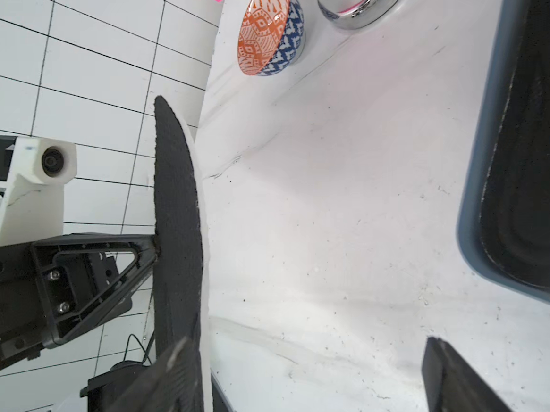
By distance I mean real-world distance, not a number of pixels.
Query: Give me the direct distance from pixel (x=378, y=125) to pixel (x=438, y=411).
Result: 25.4 cm
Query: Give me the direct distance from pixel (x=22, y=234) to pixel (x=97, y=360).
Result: 69.5 cm
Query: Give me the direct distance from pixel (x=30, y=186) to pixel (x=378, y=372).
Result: 28.7 cm
